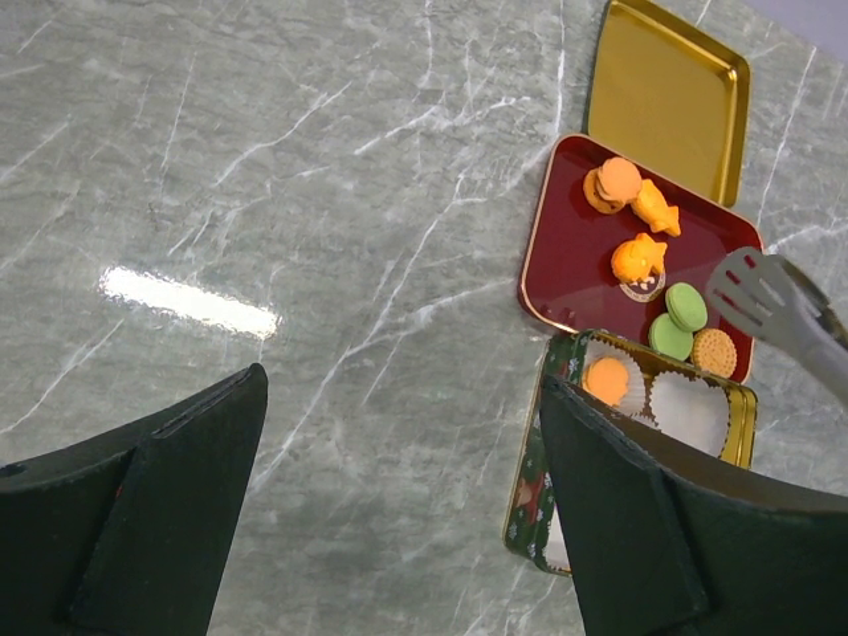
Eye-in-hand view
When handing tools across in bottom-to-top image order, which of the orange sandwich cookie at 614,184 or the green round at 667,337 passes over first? the green round
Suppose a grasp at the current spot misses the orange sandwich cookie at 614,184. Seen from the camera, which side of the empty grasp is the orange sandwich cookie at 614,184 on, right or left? right
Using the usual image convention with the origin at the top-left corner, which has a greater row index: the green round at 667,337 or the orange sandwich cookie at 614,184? the green round
